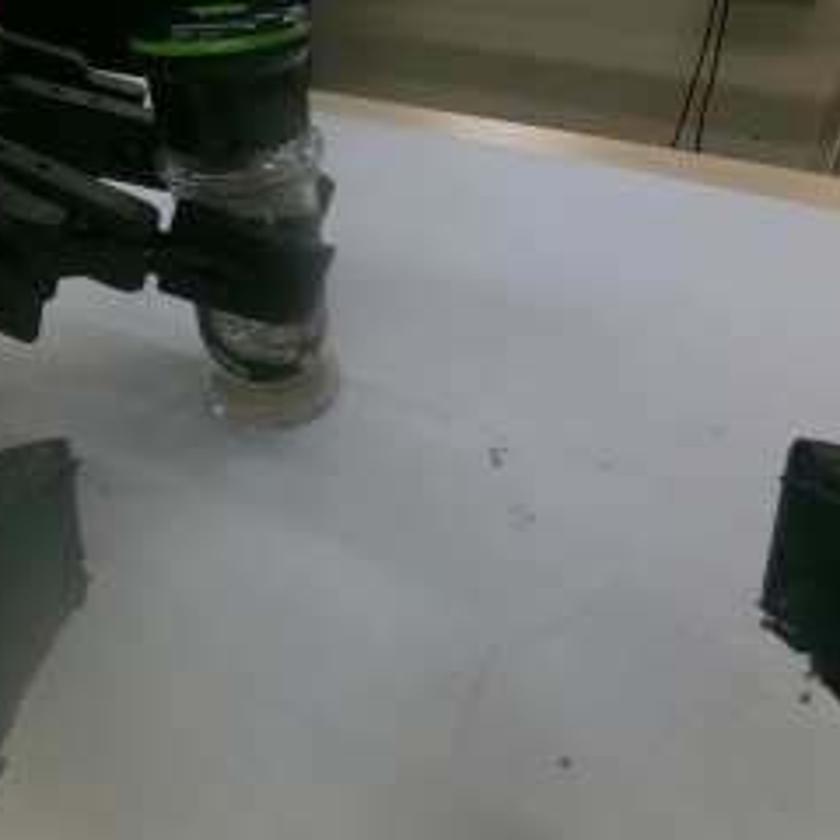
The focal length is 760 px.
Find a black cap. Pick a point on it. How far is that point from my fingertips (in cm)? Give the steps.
Where the fingertips would meet: at (412, 463), depth ≈ 11.2 cm
Black cap: at (215, 50), depth ≈ 16.2 cm
Forward = object depth − fingertip depth = 16.2 − 11.2 = 5.0 cm
Right of the fingertips ≈ -3.8 cm
Down from the fingertips ≈ -8.5 cm
Total distance = √(forward² + right² + down²) = √(5.0² + (-3.8)² + (-8.5)²) = 10.6 cm
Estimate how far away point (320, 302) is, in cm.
21.3
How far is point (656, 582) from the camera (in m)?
0.174
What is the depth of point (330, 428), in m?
0.223
